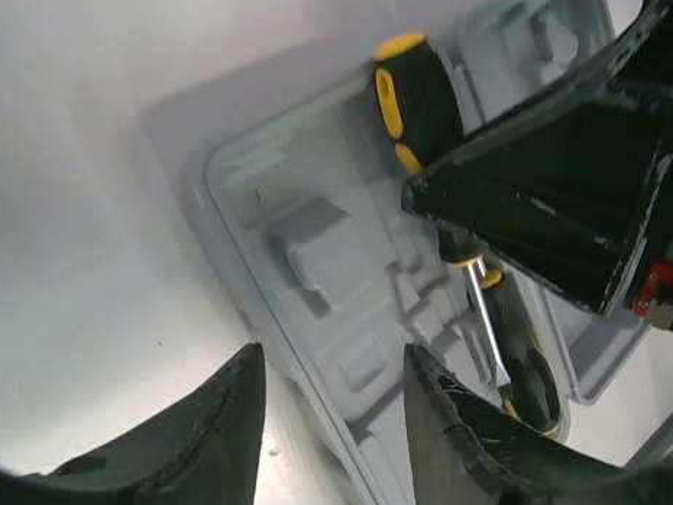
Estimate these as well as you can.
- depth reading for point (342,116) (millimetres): 216
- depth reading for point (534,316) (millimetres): 261
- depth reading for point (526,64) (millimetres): 285
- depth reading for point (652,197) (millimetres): 139
